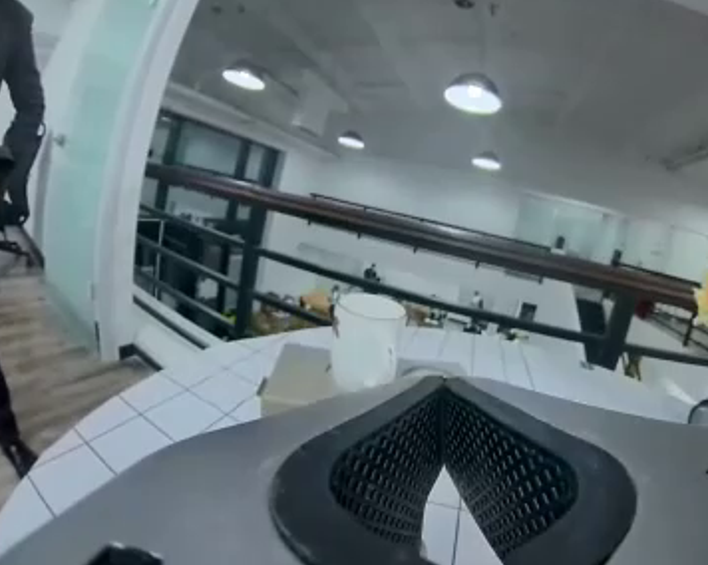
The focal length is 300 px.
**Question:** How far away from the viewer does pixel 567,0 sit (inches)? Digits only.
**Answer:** 58.6

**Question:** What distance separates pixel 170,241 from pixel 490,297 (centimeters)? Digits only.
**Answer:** 597.8

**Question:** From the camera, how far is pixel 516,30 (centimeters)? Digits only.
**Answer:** 214.6

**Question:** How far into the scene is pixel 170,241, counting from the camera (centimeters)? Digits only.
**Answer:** 480.6

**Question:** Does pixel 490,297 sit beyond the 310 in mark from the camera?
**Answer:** No.

